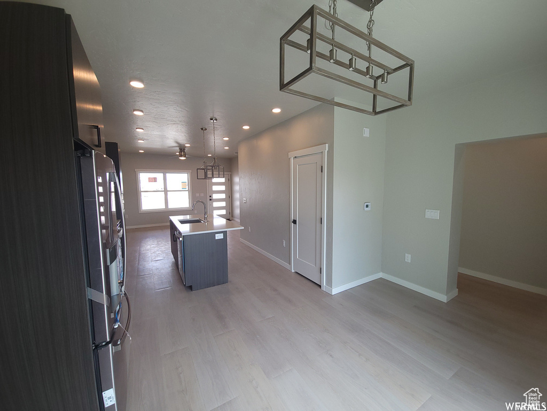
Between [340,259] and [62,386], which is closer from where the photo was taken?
[62,386]

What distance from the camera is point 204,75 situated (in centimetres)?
228

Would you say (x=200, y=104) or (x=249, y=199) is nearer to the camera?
(x=200, y=104)

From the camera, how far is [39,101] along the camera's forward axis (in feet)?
3.29

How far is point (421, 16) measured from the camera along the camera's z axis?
1508 millimetres

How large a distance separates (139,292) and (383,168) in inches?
163

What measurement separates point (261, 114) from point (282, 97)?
74 centimetres

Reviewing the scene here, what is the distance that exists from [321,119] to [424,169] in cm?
157

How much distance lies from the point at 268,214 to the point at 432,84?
3215 mm

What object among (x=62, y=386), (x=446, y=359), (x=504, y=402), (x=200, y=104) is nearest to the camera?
(x=62, y=386)

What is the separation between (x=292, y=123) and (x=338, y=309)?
2875 millimetres

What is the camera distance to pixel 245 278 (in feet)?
12.1

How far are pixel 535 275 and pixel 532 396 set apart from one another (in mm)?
2355

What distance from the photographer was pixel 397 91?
271 centimetres

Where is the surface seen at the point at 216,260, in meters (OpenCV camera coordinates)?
(-0.90, 0.86, 3.43)

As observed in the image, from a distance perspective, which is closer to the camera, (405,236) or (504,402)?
(504,402)

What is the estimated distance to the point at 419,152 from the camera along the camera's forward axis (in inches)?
120

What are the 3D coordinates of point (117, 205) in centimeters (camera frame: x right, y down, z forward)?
(-112, 0, 158)

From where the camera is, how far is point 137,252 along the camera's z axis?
16.8 feet

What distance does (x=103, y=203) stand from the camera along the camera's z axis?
1.26 metres

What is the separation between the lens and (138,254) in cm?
498

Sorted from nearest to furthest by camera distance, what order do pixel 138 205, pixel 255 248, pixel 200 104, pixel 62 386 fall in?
pixel 62 386
pixel 200 104
pixel 255 248
pixel 138 205

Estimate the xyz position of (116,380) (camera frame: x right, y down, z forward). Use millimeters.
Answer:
(-924, 1028, 1294)
